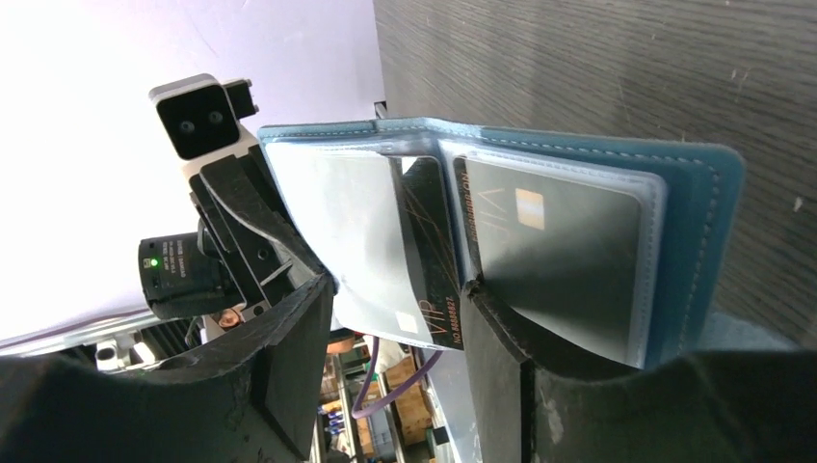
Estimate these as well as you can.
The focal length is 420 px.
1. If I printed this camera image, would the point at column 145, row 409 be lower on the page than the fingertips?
Yes.
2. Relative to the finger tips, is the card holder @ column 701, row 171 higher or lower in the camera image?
Higher.
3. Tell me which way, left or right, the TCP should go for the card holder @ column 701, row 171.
Right.
